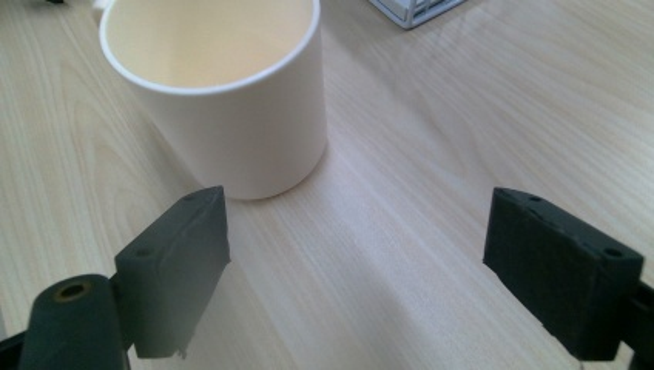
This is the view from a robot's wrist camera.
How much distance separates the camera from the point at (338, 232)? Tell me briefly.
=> Estimated at 18.1 cm.
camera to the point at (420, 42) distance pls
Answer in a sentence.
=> It's 24.1 cm away.
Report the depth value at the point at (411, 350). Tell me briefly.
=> About 15.6 cm.
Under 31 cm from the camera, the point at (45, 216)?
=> Yes.
